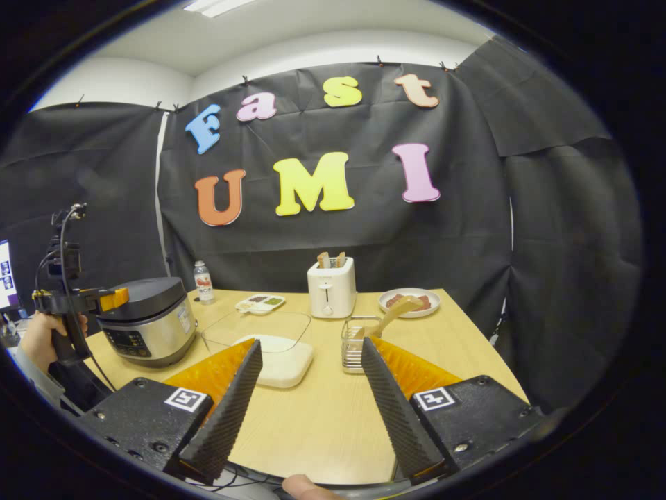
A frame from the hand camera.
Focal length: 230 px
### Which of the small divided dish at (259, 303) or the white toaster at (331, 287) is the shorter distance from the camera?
The white toaster

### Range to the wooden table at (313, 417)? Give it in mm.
252 mm

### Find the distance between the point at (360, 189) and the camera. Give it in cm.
91.4 cm

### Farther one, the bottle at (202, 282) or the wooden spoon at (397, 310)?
The bottle

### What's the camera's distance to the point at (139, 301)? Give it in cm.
30.2 cm

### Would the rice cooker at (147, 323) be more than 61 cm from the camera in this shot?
No

